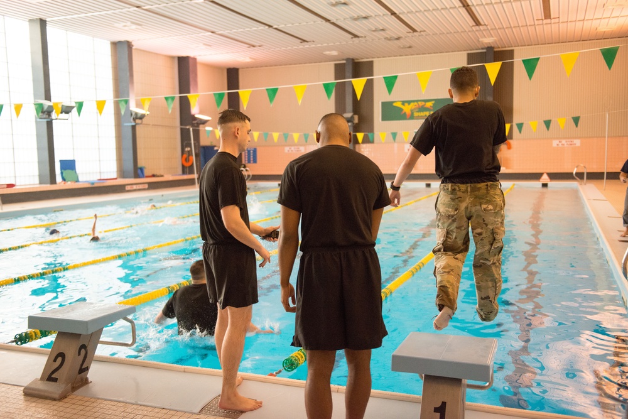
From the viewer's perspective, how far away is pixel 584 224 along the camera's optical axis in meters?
10.8

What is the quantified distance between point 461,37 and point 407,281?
47.1 ft

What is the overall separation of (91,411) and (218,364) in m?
1.76

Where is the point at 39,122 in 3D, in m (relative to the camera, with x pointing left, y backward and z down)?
(8.16, -15.98, -2.58)

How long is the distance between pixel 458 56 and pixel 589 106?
543 centimetres

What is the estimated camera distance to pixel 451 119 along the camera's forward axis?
3367 millimetres

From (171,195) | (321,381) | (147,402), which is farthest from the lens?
(171,195)

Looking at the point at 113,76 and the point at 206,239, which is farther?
the point at 113,76

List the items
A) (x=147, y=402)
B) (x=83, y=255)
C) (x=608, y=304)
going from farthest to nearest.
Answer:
(x=83, y=255) → (x=608, y=304) → (x=147, y=402)

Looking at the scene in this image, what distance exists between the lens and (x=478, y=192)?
339 cm

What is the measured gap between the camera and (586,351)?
445 centimetres

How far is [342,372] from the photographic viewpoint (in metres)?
4.36

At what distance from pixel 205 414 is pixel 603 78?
72.0 ft

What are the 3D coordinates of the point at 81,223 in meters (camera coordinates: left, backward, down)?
(5.13, -11.87, 0.32)

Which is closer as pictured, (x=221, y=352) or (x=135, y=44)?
(x=221, y=352)

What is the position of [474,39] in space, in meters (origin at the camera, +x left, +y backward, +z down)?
(-5.82, -19.45, -6.15)

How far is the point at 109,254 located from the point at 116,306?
5710 millimetres

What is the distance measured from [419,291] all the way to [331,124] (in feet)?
15.1

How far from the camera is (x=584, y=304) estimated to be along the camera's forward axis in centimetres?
578

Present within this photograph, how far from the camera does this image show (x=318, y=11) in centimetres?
1516

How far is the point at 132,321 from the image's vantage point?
11.3 ft

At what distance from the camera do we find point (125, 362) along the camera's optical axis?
3520 mm
